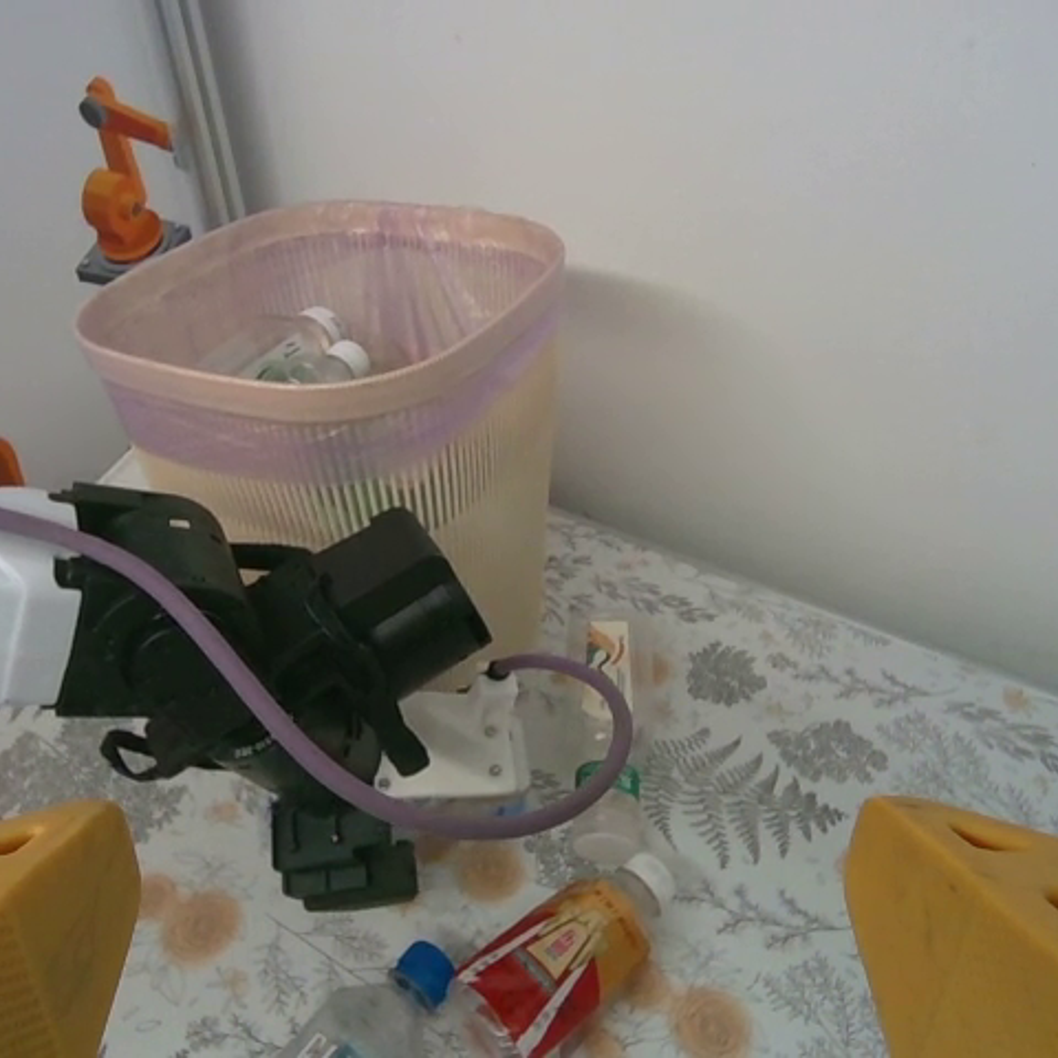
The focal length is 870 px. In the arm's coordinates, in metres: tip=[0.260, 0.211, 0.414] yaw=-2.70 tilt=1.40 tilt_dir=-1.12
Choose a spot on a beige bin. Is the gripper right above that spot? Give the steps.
Beige bin: at (342, 474)
Going straight down, the gripper lands: below the picture
Gap right in the picture: about -0.078 m
Gap up in the picture: about 0.300 m
Picture right, in the arm's axes = (cos(yaw), sin(yaw)) = (cos(-2.70), sin(-2.70)) = (-0.904, -0.427)
Picture up, in the arm's axes = (-sin(yaw), cos(yaw)) = (0.427, -0.904)
Move = gap right * picture right + gap up * picture up = -0.078 * (-0.904, -0.427) + 0.300 * (0.427, -0.904) = (0.199, -0.238) m
New position = tip + move = (0.260, 0.211) + (0.199, -0.238) = (0.459, -0.027) m
Distance to move = sqrt(0.199^2 + (-0.238)^2) = 0.310 m
Lined up (within 0.02 m)? 0.310 >= 0.02, so no
